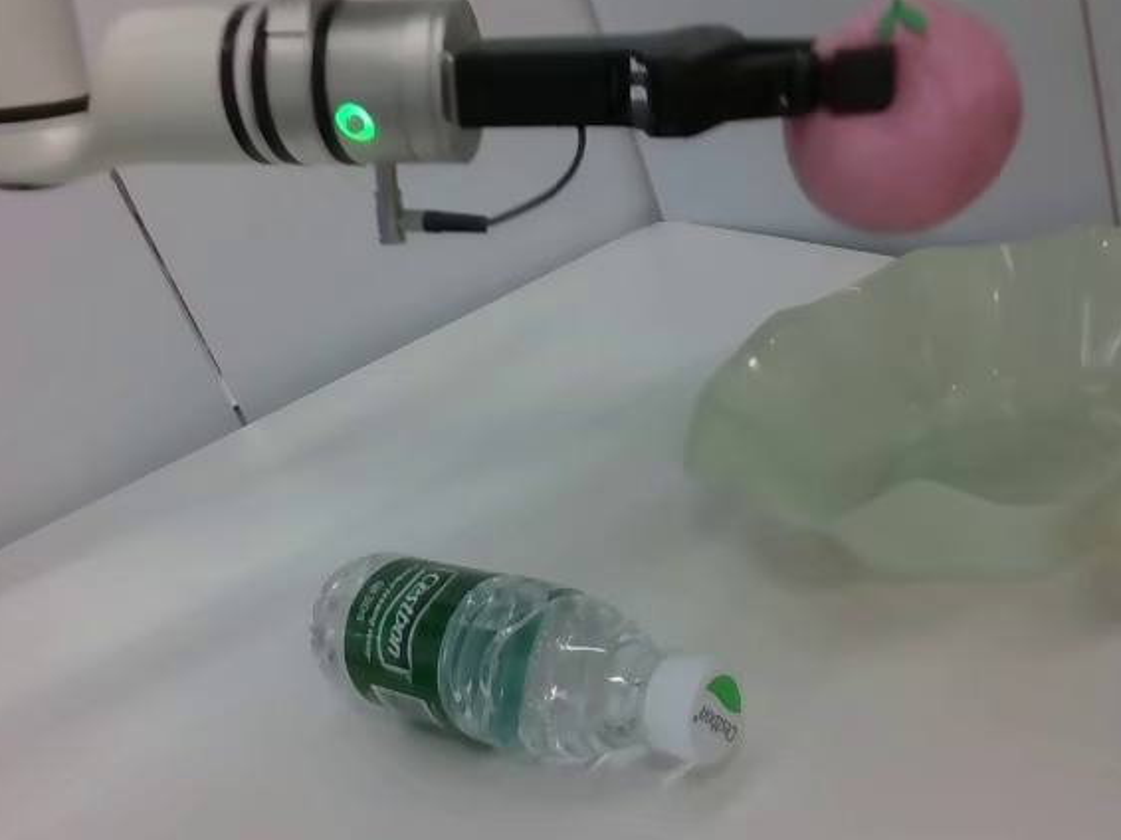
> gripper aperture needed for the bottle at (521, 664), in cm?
5.8 cm.
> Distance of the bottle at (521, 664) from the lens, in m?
0.400 m.
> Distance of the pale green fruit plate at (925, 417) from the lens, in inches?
20.6 in.
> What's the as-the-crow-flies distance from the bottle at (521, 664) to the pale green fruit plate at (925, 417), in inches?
9.2 in.
